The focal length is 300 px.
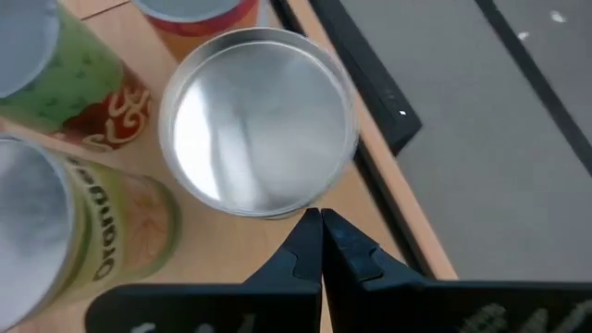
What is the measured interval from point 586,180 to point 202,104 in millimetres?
1544

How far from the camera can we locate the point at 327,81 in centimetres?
11.3

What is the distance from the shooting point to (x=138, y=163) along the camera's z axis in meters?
0.207

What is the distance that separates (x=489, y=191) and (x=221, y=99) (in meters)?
1.275

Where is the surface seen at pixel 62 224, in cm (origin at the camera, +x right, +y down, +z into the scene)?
(-8.0, 2.0, 10.3)

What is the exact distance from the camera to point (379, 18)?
4.082ft

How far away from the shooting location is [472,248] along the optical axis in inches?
42.72

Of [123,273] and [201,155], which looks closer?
[201,155]

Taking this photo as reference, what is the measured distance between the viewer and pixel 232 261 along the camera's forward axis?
0.196 meters

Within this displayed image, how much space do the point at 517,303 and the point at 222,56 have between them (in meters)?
0.112

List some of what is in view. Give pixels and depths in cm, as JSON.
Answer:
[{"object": "silvery-topped can", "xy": [259, 125], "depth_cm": 11.1}]

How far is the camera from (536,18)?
126.6 centimetres

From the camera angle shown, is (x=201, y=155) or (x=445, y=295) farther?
(x=201, y=155)

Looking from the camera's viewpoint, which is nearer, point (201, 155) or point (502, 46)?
point (201, 155)

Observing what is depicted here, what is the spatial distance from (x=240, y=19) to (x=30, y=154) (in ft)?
0.327

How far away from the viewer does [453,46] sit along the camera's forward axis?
123.4 cm

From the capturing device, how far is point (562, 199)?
1.125 metres

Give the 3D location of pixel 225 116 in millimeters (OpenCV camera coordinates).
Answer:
(-26, -19, 111)
